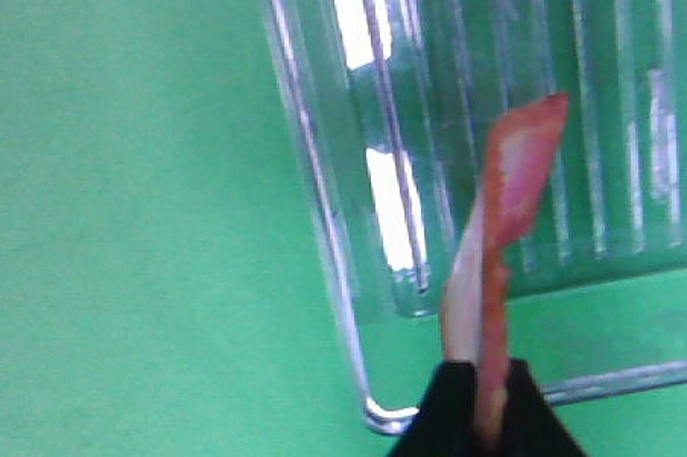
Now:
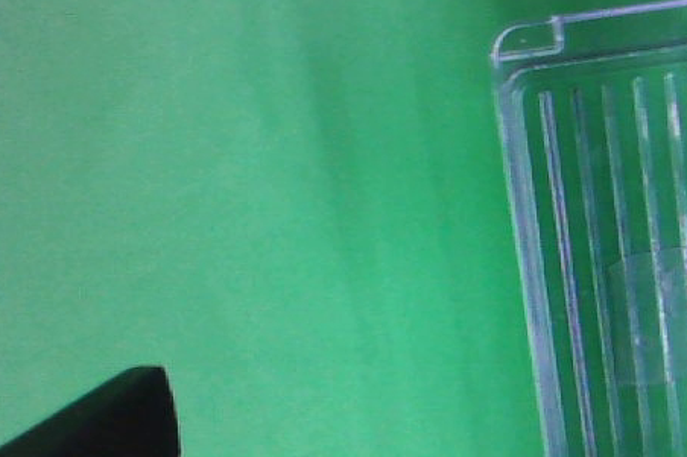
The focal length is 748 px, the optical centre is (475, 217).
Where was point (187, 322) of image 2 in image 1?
out of view
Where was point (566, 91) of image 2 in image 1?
out of view
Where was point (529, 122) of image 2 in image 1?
out of view
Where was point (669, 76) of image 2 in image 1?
out of view
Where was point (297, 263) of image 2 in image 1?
out of view
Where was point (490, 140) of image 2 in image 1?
out of view
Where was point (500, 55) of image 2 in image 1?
out of view
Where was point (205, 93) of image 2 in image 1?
out of view
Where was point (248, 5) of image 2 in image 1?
out of view
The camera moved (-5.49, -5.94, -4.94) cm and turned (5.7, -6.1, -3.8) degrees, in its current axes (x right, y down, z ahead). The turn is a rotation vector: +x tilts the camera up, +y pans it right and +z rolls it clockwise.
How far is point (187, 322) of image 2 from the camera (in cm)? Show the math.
Same point in image 1: out of view, so can't triangulate
Depth by eye ≈ 28.1 cm
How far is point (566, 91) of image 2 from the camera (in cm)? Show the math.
Same point in image 1: out of view, so can't triangulate
Depth by eye ≈ 26.6 cm
